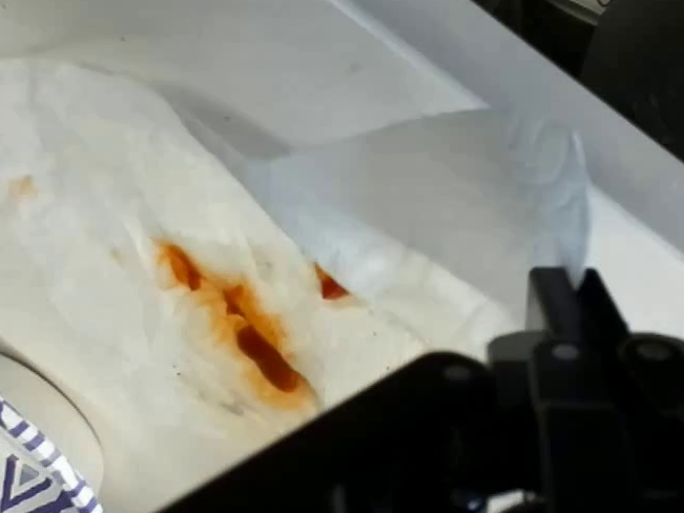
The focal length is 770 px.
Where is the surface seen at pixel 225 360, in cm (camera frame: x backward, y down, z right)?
(-31.5, 4.1, -4.6)

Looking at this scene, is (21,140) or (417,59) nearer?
(417,59)

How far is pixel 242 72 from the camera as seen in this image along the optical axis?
220 mm

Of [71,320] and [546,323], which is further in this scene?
[71,320]

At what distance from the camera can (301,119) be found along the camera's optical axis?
0.722 ft

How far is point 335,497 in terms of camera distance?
9.6 cm

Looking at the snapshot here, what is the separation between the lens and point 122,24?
0.762 ft

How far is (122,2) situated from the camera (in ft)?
0.745

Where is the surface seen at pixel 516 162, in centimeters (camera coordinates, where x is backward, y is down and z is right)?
(-16.4, -2.0, 3.8)

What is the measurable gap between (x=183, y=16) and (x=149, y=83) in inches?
1.17

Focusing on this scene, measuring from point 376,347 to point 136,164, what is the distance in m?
0.101

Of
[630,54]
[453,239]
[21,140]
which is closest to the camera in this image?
[453,239]

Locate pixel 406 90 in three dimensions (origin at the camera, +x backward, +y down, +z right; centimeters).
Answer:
(-19.6, -4.2, 1.7)

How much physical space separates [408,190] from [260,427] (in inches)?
7.33

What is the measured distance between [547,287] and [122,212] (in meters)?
0.179

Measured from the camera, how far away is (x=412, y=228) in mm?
184

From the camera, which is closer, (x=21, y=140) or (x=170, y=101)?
(x=170, y=101)

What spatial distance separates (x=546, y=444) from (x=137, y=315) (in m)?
0.255

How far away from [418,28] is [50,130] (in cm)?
14.3

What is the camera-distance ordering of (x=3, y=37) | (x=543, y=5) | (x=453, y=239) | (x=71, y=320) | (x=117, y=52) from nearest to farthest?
(x=453, y=239)
(x=117, y=52)
(x=3, y=37)
(x=71, y=320)
(x=543, y=5)

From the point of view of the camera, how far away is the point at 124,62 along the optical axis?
24.2 centimetres

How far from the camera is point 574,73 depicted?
2.091ft

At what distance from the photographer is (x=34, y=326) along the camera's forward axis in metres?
0.376
